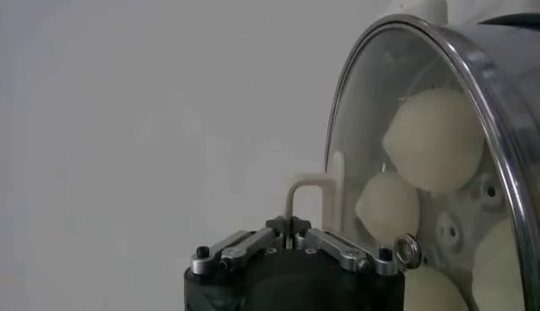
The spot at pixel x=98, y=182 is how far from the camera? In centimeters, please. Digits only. 54.3
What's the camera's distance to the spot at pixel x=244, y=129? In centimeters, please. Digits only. 53.5
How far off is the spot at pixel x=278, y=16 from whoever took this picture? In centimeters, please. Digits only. 53.2
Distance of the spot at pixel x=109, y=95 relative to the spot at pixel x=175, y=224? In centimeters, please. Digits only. 28.3
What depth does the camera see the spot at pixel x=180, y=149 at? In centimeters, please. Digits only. 53.1
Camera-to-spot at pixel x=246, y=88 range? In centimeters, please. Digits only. 53.2
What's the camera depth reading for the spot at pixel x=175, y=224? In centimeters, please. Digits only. 53.9
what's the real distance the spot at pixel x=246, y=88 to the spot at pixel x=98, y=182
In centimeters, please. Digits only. 34.6
